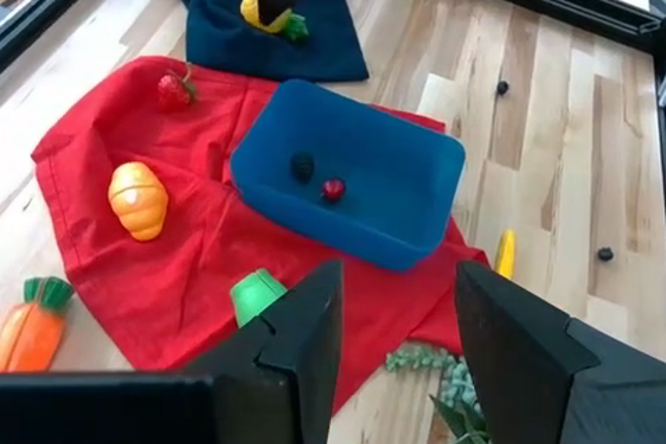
(1) If the tupperware at pixel 391,215 and the strawberry at pixel 174,86 swapped places, would the tupperware at pixel 391,215 end up farther right in the picture?
Solution: no
(2) Which appears later when sweeping across the photo from left to right, the strawberry at pixel 174,86 or the tupperware at pixel 391,215?
Solution: the tupperware
(3) To drag a selection box from the center of the tupperware at pixel 391,215 to the center of the strawberry at pixel 174,86 in top-origin pixel coordinates, would the y displacement be negative or positive?
Solution: negative
(4) Scanning upward from the bottom edge of the image, which of the tupperware at pixel 391,215 or the strawberry at pixel 174,86 do you hit first?
Solution: the tupperware
